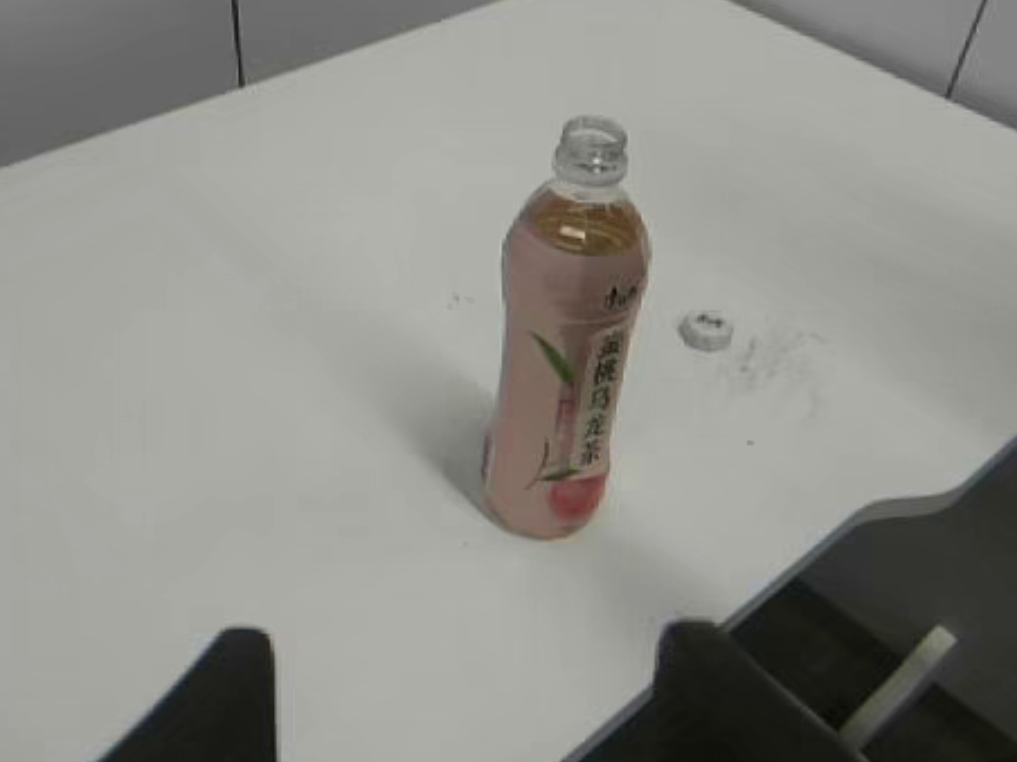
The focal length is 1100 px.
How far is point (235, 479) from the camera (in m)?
0.568
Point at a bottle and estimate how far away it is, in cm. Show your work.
Position in the image: (579, 248)
Edge pixels: (506, 316), (628, 337)
Size in the image = √((628 − 506)² + (337 − 316)²) = 124 px
Real size ≈ 5.3 cm
Distance = focal length × real size / size in the image = 1100 × 5.3 / 124 = 47.0 cm
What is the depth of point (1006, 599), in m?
1.084
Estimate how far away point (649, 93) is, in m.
0.911
